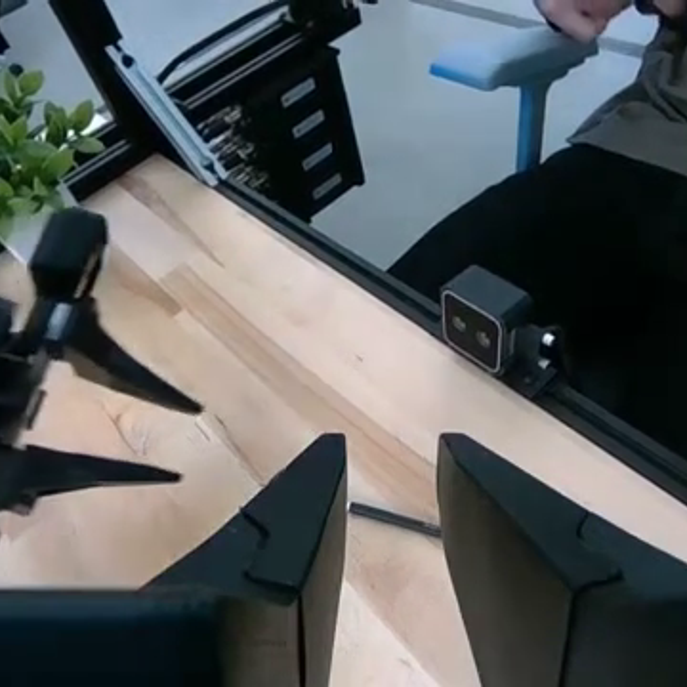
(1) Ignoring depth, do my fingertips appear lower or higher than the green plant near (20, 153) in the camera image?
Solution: lower
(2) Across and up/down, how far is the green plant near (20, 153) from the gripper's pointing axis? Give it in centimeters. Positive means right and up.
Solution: -23.7, 3.7
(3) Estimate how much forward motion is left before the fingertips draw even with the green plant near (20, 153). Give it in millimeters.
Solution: 360
